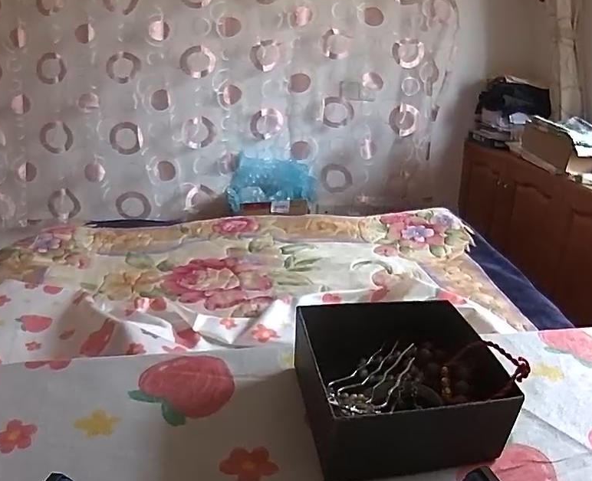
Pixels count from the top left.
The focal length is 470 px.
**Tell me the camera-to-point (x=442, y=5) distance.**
2.01 m

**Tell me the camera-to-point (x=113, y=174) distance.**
2.01 m

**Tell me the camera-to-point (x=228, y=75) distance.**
1.99 m

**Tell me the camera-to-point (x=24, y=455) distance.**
0.26 m

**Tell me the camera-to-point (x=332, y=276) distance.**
1.18 m

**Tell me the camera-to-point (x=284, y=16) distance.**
1.93 m

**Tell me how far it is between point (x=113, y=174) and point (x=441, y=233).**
1.42 m

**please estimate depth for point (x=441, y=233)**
1.44 m

